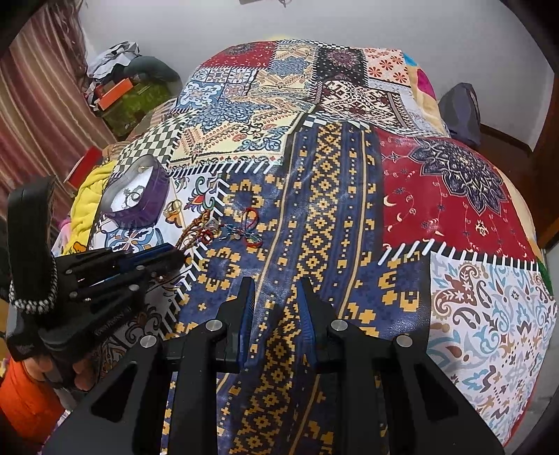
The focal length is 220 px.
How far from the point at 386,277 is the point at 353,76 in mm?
562

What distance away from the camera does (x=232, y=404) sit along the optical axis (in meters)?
0.106

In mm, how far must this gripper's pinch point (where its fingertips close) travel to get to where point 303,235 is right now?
65

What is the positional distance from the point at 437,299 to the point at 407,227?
56mm

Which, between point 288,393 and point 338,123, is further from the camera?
point 338,123

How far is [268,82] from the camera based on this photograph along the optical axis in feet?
1.554

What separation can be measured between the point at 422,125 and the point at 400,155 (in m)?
0.270

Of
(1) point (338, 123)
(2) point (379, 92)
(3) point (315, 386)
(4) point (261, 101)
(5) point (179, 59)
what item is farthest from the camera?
(5) point (179, 59)

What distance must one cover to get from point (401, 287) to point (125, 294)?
17.1cm

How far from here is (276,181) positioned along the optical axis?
200 millimetres

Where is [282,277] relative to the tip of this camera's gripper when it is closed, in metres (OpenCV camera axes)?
(0.006, -0.001, 0.035)

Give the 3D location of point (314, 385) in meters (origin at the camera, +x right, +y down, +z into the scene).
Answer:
(0.022, 0.080, 0.091)

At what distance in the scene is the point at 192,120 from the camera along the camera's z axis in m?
0.277

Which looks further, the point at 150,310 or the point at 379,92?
the point at 379,92

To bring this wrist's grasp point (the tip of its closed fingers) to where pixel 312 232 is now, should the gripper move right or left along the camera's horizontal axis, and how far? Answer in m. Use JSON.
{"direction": "right", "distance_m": 0.031}

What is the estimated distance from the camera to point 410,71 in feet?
1.301

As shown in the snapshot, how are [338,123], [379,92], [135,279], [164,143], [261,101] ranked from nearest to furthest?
[135,279], [338,123], [164,143], [261,101], [379,92]

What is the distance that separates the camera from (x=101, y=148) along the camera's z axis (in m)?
1.300

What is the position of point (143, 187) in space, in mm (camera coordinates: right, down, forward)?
(-158, -54, 226)

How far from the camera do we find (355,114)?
364 millimetres

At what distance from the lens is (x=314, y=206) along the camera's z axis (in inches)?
7.30

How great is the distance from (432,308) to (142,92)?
1847 mm

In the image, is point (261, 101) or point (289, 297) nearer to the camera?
point (289, 297)

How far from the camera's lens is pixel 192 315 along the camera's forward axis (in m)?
0.156

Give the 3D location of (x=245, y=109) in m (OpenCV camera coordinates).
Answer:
(-0.038, -0.170, 0.267)

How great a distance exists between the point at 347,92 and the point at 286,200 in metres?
0.409

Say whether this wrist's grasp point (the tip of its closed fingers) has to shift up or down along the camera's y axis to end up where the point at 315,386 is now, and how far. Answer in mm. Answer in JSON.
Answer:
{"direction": "down", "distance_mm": 44}
